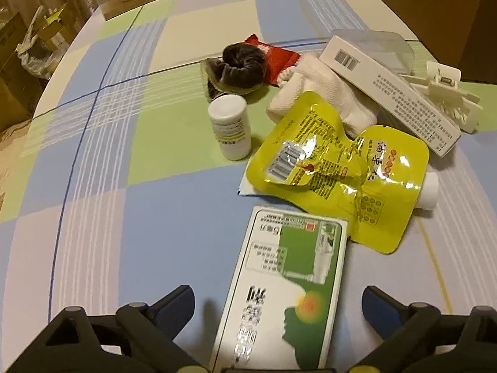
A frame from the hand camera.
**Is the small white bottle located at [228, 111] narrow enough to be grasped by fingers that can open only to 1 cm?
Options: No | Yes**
No

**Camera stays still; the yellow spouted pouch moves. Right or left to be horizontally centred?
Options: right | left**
left

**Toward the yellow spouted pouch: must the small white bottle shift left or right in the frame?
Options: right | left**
right

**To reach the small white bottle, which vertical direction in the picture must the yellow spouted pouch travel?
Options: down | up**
up

